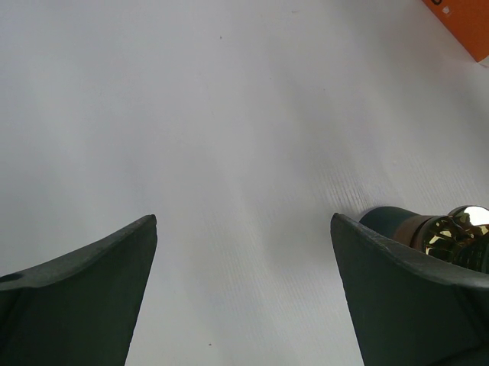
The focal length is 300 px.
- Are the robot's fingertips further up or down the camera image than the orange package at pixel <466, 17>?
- Down.
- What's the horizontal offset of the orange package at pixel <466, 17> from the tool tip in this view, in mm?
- Right 278 millimeters.
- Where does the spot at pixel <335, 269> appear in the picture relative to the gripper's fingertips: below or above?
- Below.
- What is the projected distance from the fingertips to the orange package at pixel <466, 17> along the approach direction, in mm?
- 317 millimeters.
